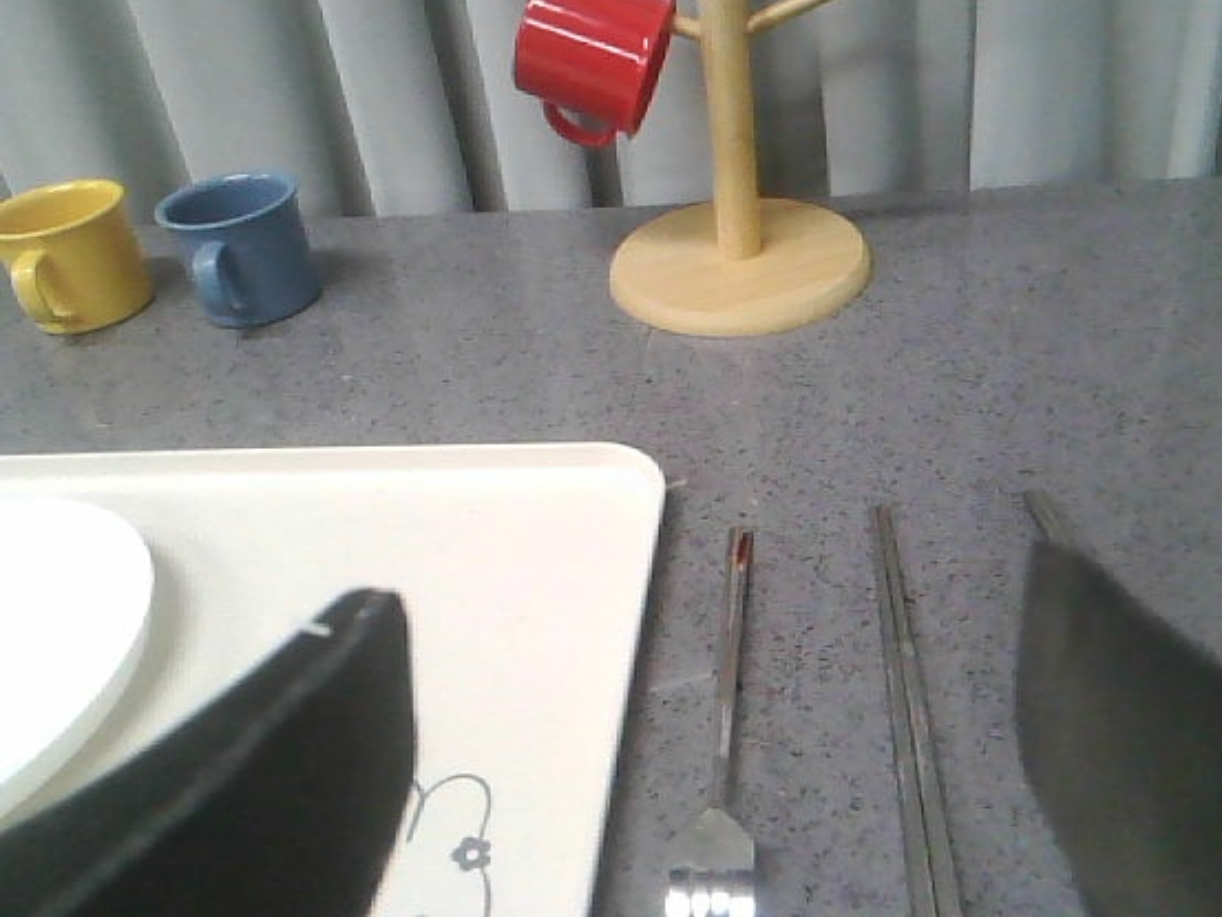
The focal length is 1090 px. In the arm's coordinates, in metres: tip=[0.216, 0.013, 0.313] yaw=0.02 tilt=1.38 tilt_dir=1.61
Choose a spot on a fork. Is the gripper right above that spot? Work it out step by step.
Fork: pixel (723, 743)
Spot straight below the gripper: below the image
Error right in the image ≈ -0.024 m
Error up in the image ≈ 0.155 m
Image right, in the arm's axes = (cos(yaw), sin(yaw)) = (cos(0.02), sin(0.02)) = (1.000, 0.020)
Image up, in the arm's axes = (-sin(yaw), cos(yaw)) = (-0.020, 1.000)
Move = error right × image right + error up × image up = -0.024 × (1.000, 0.020) + 0.155 × (-0.020, 1.000) = (-0.027, 0.155) m
Goal = tip + move = (0.216, 0.013) + (-0.027, 0.155) = (0.189, 0.168) m
Distance to move = √((-0.027)² + 0.155²) = 0.157 m
Lined up (within 0.02 m)? 0.157 ≥ 0.02, so no
